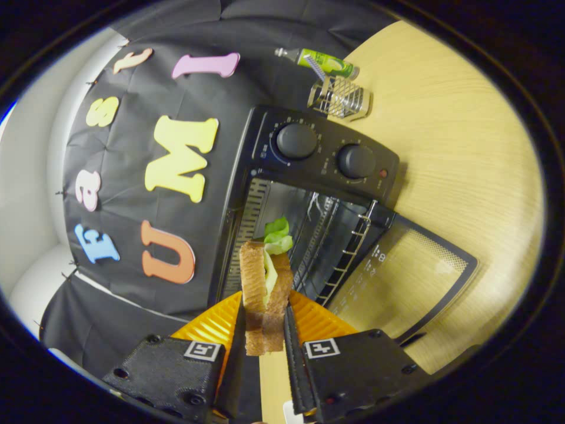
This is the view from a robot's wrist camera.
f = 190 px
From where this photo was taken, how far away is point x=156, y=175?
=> Maybe 688 millimeters.
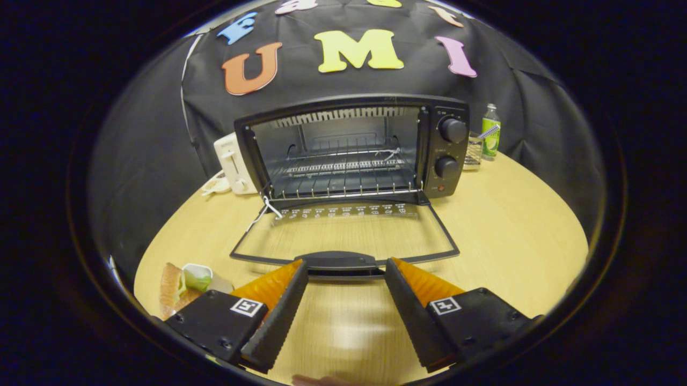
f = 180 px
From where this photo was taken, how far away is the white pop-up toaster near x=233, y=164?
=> Maybe 325 millimeters.
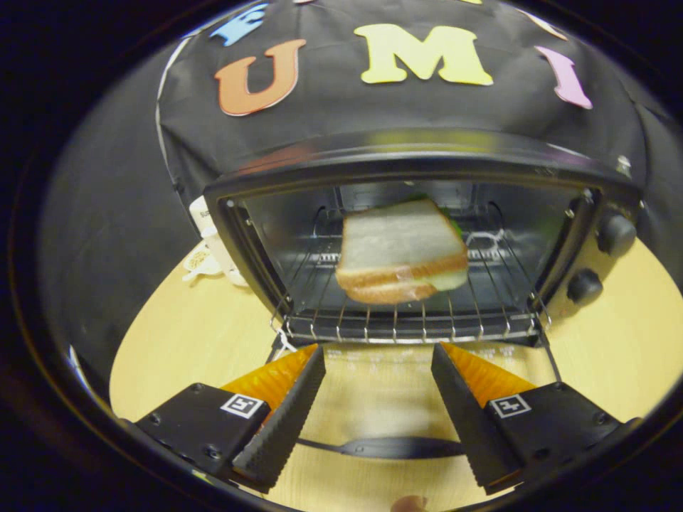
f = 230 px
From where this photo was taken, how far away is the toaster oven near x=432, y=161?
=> Maybe 102 millimeters.
